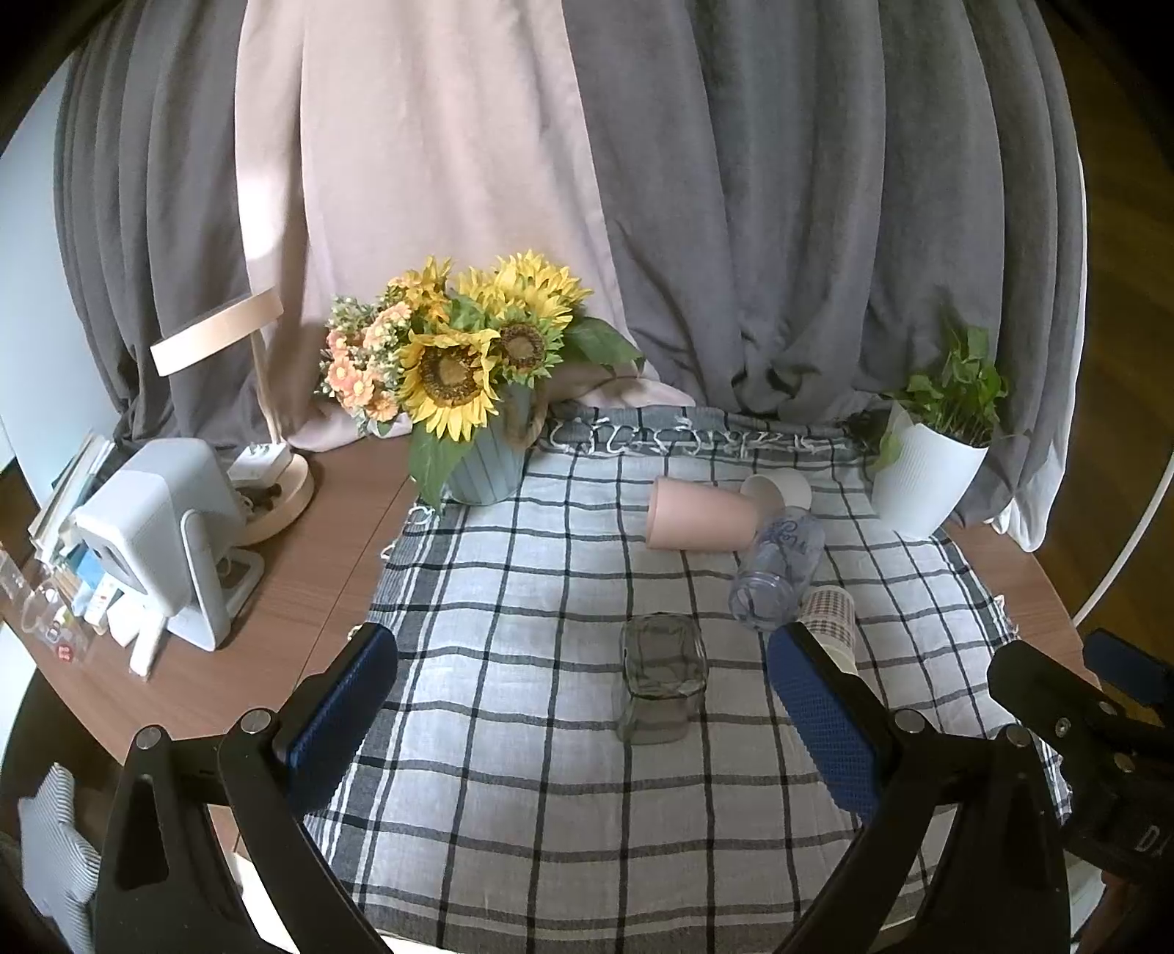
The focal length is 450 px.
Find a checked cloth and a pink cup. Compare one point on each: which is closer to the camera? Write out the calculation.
Checked cloth: at (529, 777), depth ≈ 28.1 cm
Pink cup: at (700, 514), depth ≈ 42.8 cm
Depths: 28.1 < 42.8
Closer to the camera: checked cloth
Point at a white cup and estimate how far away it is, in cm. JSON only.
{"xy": [781, 489], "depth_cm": 44.1}
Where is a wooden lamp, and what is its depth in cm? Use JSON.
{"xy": [221, 334], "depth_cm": 33.2}
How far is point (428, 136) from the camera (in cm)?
37.0
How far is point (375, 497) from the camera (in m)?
0.54
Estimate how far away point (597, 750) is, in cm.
29.8
